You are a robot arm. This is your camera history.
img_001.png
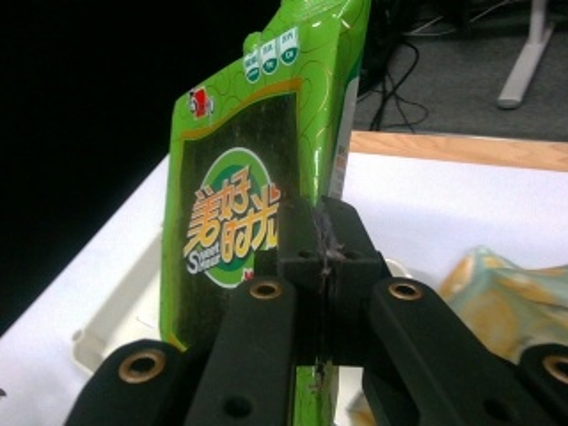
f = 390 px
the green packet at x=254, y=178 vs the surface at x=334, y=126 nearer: surface at x=334, y=126
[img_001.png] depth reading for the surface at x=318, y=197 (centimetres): 10.5
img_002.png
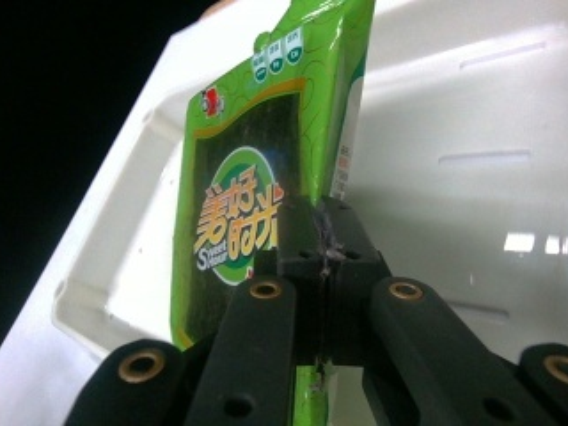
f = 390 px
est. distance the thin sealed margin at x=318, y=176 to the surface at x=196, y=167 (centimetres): 8.9
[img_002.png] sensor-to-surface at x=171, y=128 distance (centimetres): 34.6
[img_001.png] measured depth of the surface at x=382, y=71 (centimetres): 165.2
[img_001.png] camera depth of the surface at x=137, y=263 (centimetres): 46.0
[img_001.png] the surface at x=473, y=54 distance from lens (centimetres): 155.6
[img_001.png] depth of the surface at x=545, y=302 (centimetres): 20.3
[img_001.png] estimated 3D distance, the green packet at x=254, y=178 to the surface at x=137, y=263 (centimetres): 37.0
